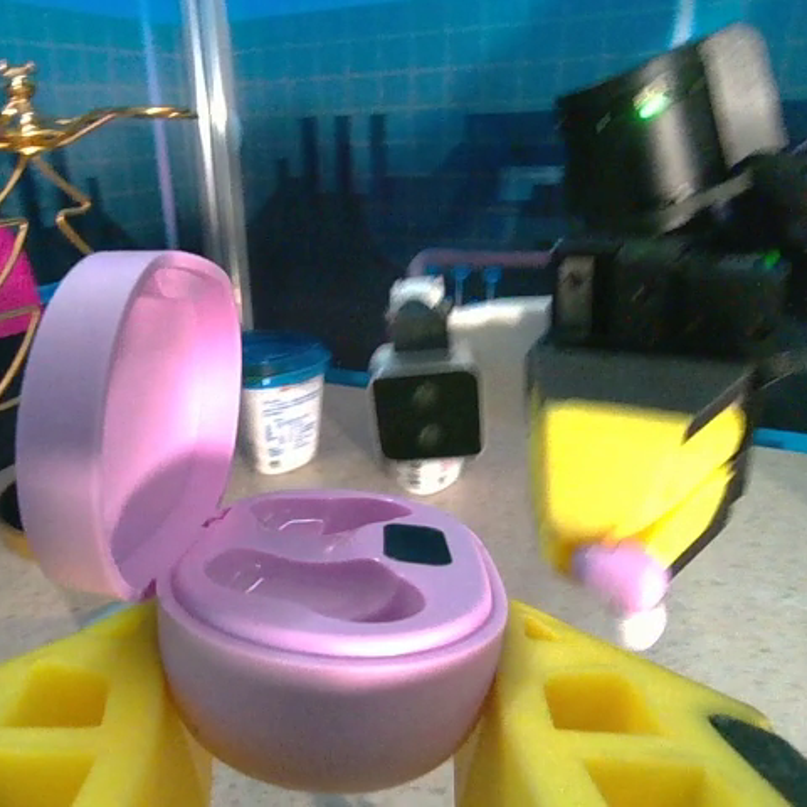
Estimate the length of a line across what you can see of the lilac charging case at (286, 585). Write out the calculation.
Actual size: about 5.7 cm
Edges: (40, 328), (449, 755)
Size in pixels = sqrt((449 - 40)^2 + (755 - 328)^2) = 591 px
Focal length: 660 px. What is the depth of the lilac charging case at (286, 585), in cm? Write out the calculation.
Depth = focal length * actual size / size in pixels = 660 * 5.7 / 591 = 6.4 cm
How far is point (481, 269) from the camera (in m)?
0.72
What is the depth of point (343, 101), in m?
0.72
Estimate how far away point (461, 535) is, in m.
0.09
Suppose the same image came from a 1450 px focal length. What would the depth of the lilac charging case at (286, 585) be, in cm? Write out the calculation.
Depth = focal length * actual size / size in pixels = 1450 * 5.7 / 591 = 14.0 cm
